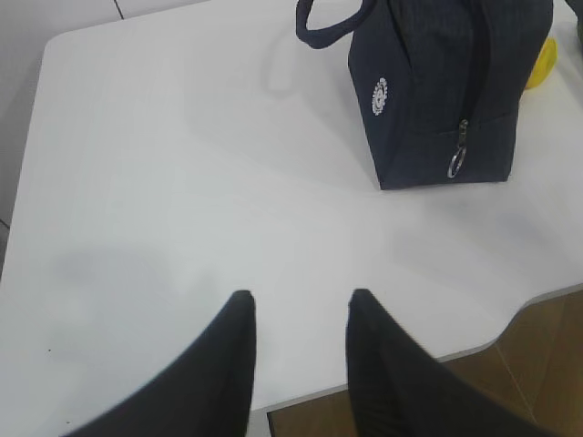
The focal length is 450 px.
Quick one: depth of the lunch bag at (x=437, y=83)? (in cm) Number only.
35.6
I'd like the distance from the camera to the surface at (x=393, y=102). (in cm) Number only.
39.3
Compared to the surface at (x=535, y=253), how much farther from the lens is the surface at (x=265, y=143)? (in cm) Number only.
10.9
